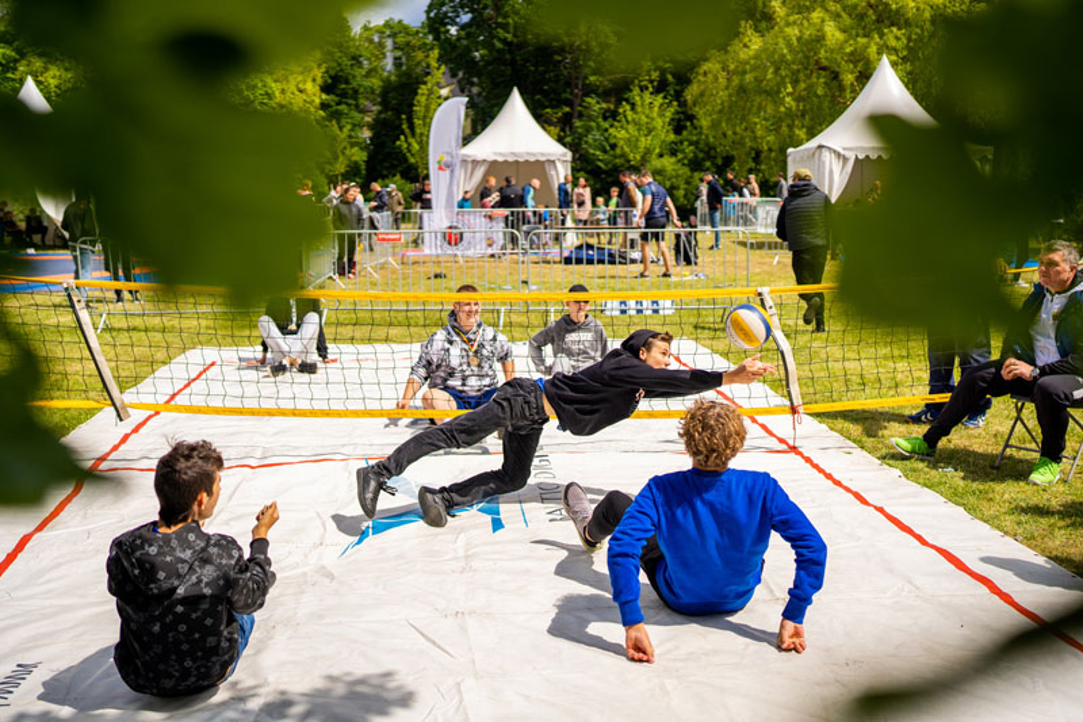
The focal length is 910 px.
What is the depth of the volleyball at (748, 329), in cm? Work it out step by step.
Endpoints: (748, 303), (748, 350)
Actual span ≈ 29.2 cm
Apparent span = 350 - 303 = 47 px
Distance = focal length · actual span / apparent span = 910 · 29.2 / 47 = 565.4 cm
